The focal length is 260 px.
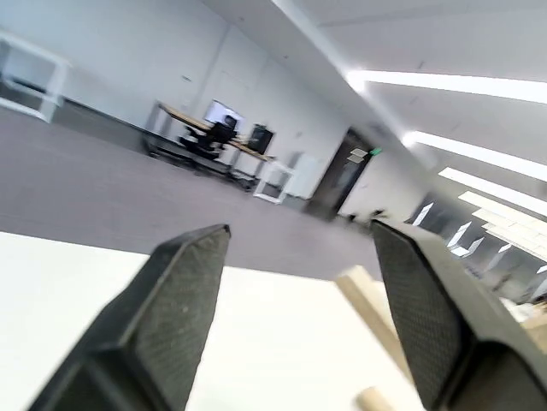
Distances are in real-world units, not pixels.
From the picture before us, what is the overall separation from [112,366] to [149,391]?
0.49 inches

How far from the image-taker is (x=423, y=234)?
0.073m

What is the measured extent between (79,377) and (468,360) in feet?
0.231

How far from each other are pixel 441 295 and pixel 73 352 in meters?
0.073

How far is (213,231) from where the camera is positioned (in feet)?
0.285

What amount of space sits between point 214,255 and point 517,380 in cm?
7.8

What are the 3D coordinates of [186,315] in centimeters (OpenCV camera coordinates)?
(-2.5, 2.5, 6.7)

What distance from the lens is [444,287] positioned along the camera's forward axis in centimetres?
5.7

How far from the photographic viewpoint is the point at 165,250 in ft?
0.223

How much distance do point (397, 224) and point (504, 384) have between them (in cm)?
4.6

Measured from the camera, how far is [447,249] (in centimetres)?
6.8

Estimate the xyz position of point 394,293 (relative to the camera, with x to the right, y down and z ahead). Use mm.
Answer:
(33, 23, 79)

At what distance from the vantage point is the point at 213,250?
8.6 cm

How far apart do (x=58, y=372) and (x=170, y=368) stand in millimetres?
22

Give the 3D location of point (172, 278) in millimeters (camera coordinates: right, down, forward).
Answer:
(-27, 14, 61)

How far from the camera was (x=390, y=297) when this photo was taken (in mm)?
82

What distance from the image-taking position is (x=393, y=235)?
0.257 feet

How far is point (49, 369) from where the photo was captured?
23.6 cm
